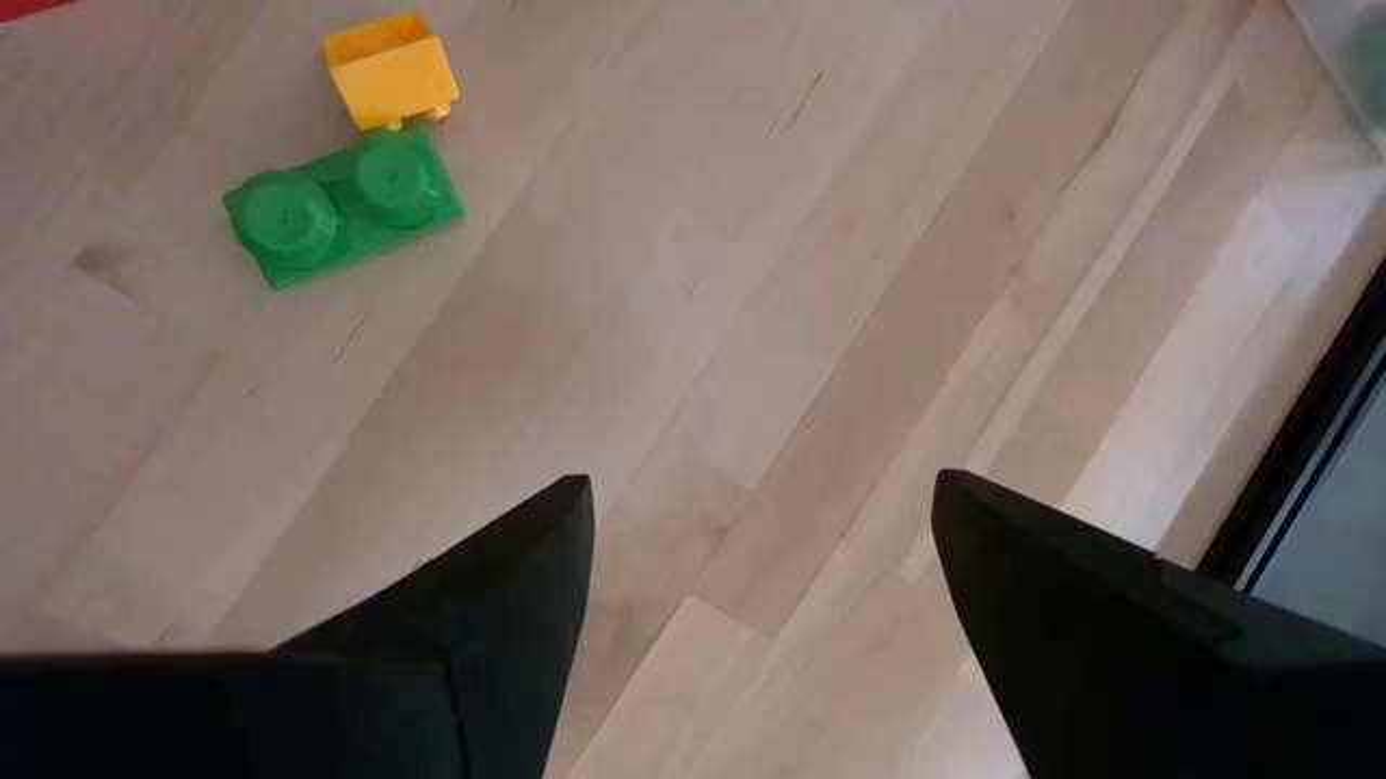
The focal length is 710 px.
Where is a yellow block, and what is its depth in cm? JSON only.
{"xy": [386, 57], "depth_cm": 20.0}
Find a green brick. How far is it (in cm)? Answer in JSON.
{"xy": [330, 213], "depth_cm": 20.1}
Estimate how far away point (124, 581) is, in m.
0.23
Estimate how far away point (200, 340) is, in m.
0.23
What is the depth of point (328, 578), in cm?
24.4
